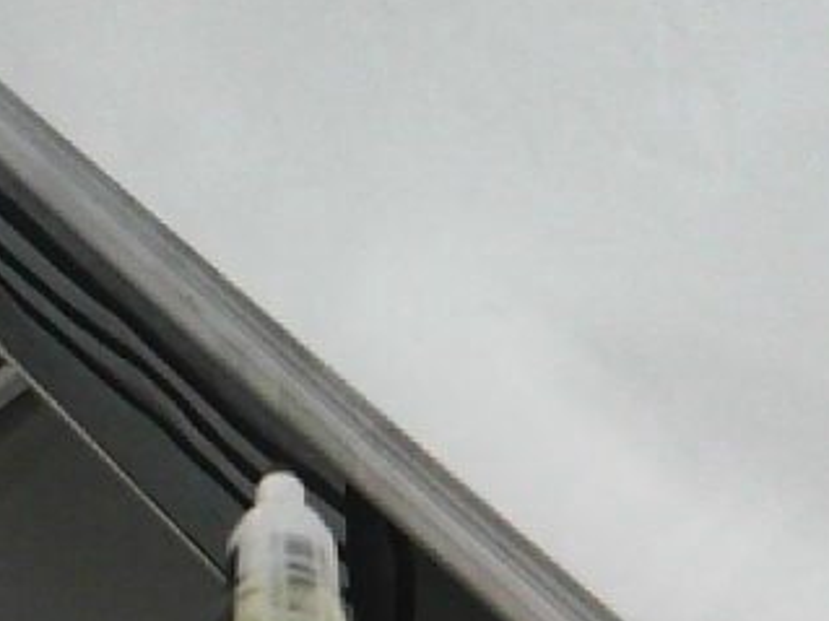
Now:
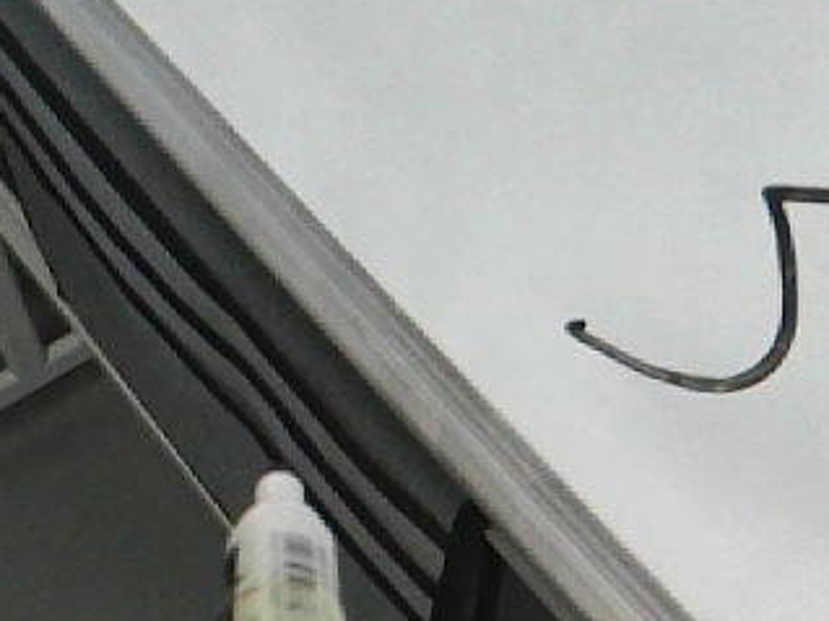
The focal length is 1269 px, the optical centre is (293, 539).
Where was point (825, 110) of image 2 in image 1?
[558, 38]
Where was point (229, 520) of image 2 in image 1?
[168, 520]
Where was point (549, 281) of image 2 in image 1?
[353, 237]
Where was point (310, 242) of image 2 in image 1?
[140, 231]
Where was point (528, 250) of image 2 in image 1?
[330, 210]
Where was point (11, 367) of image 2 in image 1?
out of view
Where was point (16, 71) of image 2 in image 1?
out of view
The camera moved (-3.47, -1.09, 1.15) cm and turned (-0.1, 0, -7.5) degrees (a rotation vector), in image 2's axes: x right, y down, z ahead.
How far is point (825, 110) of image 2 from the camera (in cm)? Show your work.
Match in image 1: (558, 38)
Lens distortion: small
Without the rotation = (558, 38) rotated by (0.1, 0, 7.5) degrees = (621, 74)
Shift in x = 621 - 825 = -204 px
Pixels from centre = 621 - 293 = 328 px
Depth = (focal length × move right - pixels from centre × move ahead) / shift = (1269 × (-3.47) - 328 × 1.15) / (-204) = (-4403.43 - 377.2) / (-204) = -4780.63 / (-204) = 23.4 cm
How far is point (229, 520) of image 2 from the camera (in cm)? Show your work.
Match in image 1: (168, 520)
Lens distortion: small
Without the rotation = (168, 520) rotated by (0.1, 0, 7.5) degrees = (172, 502)
Shift in x = 172 - 229 = -57 px
Pixels from centre = 172 - 293 = -121 px
Depth = (focal length × move right - pixels from centre × move ahead) / shift = (1269 × (-3.47) - (-121) × 1.15) / (-57) = (-4403.43 - (-139.15)) / (-57) = -4264.28 / (-57) = 74.8 cm
